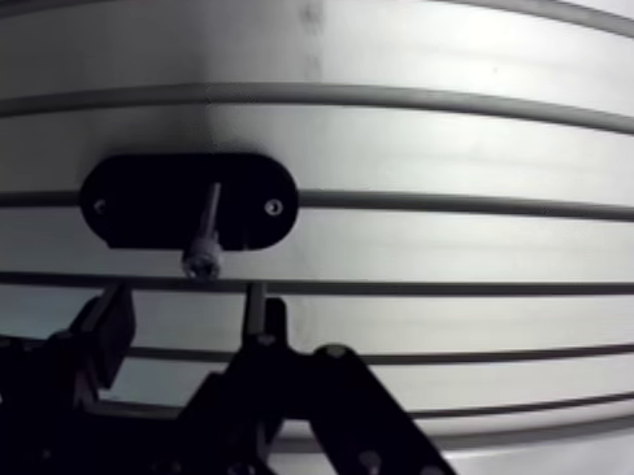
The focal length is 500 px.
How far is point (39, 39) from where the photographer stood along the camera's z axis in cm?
18.9

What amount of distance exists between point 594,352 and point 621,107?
0.167 metres

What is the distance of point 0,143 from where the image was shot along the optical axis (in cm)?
21.2

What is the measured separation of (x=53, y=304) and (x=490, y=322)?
0.831 ft

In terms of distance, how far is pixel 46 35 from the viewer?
7.43 inches

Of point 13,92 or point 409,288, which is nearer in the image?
point 13,92

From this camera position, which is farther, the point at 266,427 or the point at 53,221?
the point at 53,221

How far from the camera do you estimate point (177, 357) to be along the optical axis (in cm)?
28.0

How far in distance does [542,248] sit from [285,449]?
0.205 meters

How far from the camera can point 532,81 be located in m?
0.208

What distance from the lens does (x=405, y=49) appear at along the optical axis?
0.201 meters

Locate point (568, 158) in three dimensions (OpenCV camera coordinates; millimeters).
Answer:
(127, -40, 227)

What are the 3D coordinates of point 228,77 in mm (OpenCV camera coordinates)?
(-37, -69, 204)

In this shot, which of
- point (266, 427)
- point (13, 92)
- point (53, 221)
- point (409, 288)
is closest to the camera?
point (266, 427)

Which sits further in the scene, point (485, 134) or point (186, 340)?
point (186, 340)

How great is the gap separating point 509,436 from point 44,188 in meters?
0.340

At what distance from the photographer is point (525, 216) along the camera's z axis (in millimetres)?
242

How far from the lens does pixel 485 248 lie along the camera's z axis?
250 millimetres

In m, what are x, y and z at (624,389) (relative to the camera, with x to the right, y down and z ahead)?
(0.234, 0.112, 0.311)

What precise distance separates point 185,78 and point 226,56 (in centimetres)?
2.1

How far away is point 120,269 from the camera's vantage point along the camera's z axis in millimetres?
248

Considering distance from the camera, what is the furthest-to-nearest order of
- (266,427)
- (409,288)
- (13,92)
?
(409,288), (13,92), (266,427)

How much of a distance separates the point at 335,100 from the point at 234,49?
0.050 metres
